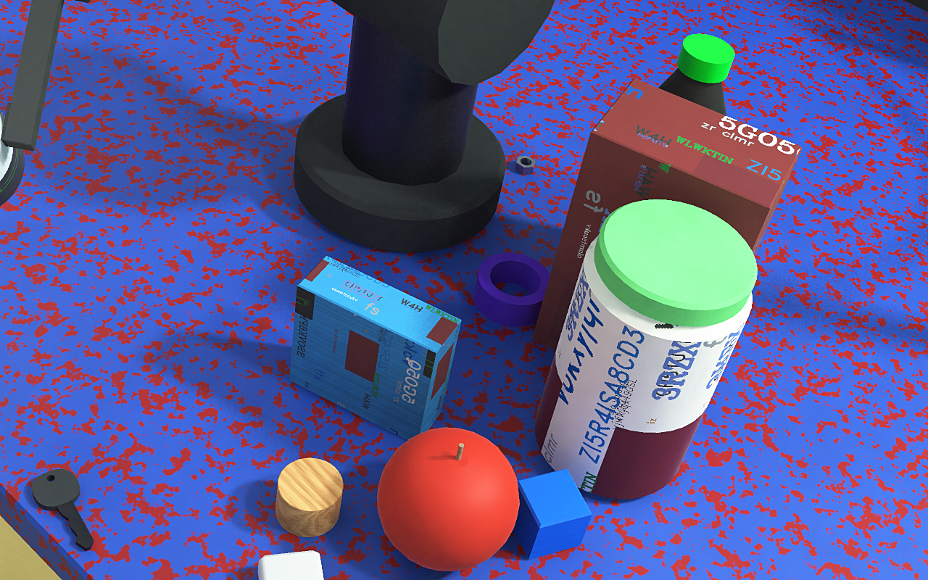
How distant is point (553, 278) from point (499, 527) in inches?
6.87

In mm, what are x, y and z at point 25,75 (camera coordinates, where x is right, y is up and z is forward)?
(-190, 93, 517)

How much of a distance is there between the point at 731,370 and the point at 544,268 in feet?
0.432

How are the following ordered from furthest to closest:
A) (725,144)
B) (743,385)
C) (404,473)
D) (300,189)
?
(300,189), (743,385), (725,144), (404,473)

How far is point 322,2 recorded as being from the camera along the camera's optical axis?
97.2cm

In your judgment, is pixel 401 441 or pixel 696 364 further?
pixel 401 441

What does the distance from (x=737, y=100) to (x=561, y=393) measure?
16.96 inches

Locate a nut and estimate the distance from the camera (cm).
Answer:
(525, 164), 85.7 cm

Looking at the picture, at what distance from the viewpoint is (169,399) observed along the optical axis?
2.151 ft

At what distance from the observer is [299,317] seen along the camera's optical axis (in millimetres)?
641

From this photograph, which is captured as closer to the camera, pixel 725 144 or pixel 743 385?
pixel 725 144

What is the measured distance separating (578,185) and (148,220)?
0.284 m

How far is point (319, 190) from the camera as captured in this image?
75.8 centimetres

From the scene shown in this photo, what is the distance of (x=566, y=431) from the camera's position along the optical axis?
63.2 centimetres

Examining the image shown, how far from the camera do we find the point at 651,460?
2.055 feet

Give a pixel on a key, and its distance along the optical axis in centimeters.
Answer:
[62,501], 59.5 centimeters

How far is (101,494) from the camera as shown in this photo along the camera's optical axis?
60.6 centimetres

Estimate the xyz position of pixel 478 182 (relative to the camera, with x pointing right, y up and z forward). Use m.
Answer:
(0.010, 0.070, 0.779)

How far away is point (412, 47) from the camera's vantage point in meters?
0.676
